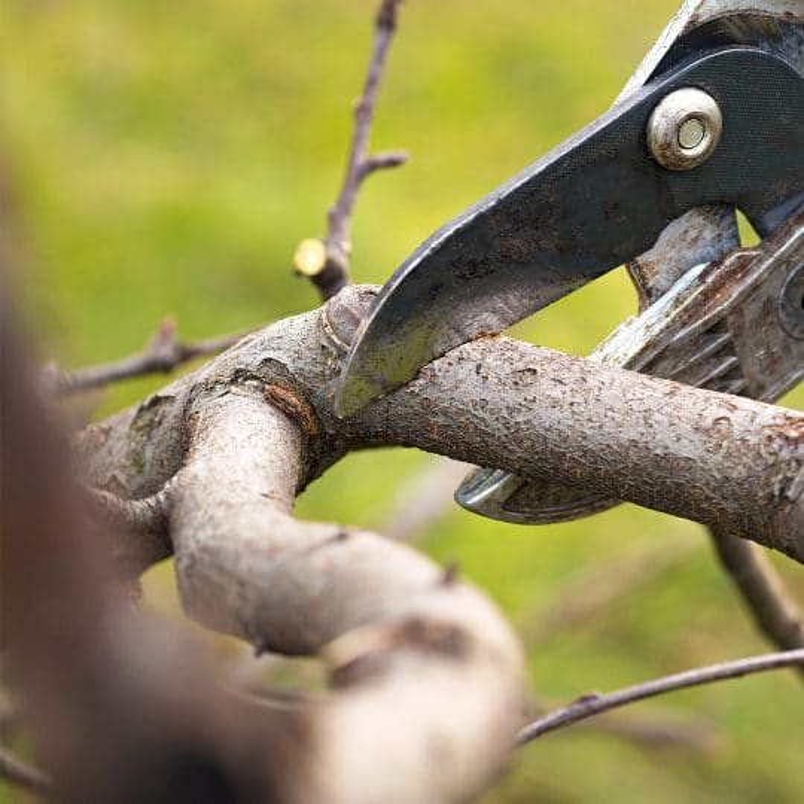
[request] From where the camera sits, does the metal rivet bolt at (685, 128) lie nearer than the small twig at (139, 362)? Write 1 for yes and 0 for no.
[reply] 1
[request] From where the camera sits, does point (697, 435) lie nearer than point (417, 660)? Write 1 for yes and 0 for no.
[reply] 0
[request] Tell me the distance between the camera and point (636, 358). [millimeters] Number only.
[reply] 351
[request] how far away is point (600, 177) from the camera in this shot
[millimeters] Number only.
[reply] 343
[request] Please compute the straight-line distance between the metal rivet bolt at (685, 128) and the small twig at (139, 362). [millimeters] Number only.
[reply] 182
[request] Using depth, how far is point (636, 358) from point (697, 435) in millimeters? Number only.
[reply] 35
